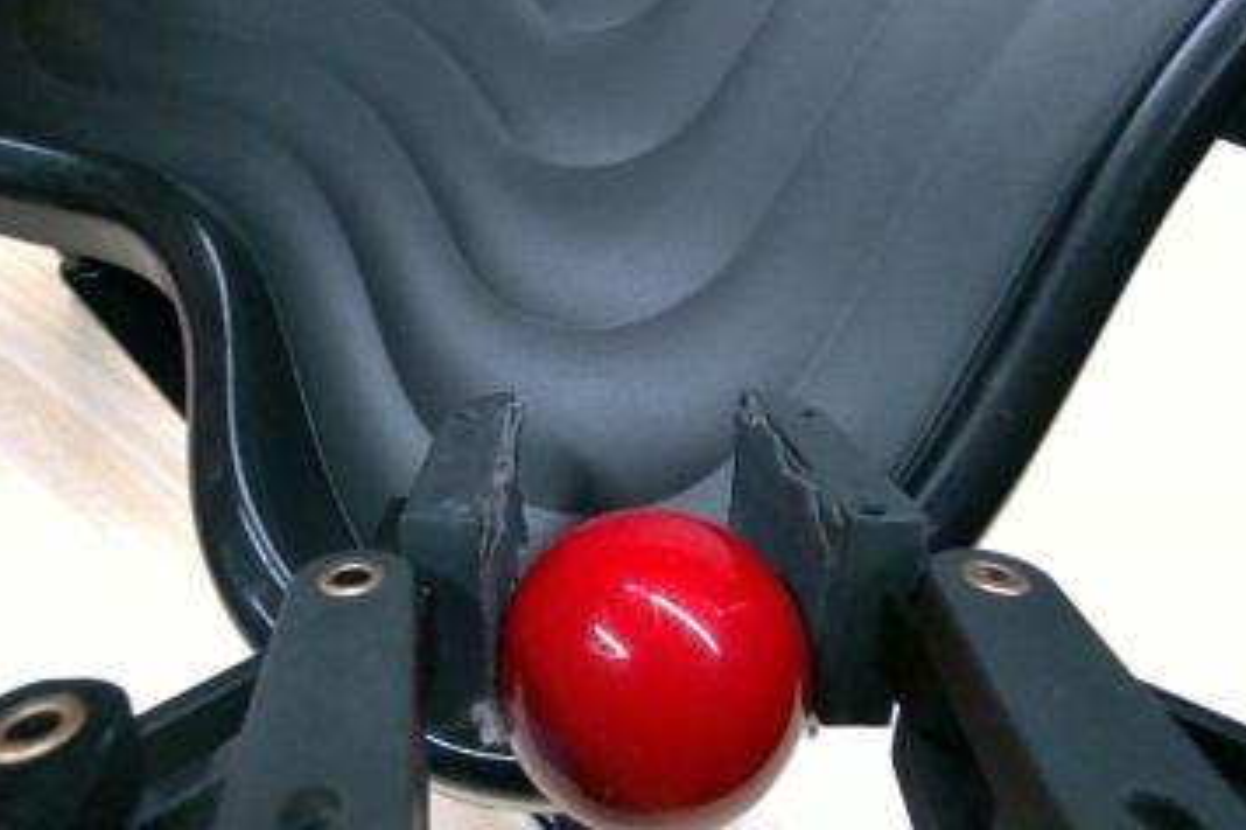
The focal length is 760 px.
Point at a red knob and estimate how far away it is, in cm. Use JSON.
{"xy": [652, 663], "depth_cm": 7.0}
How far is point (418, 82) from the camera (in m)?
0.180
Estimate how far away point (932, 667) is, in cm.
6.6
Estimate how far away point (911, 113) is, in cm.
15.1
